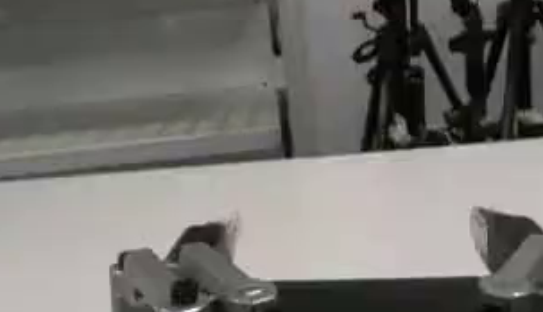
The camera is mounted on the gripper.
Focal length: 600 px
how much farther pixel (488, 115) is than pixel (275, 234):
68.2 centimetres.
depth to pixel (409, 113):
110.2 centimetres.
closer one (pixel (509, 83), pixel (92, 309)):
Pixel (92, 309).
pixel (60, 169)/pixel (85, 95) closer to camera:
Pixel (60, 169).
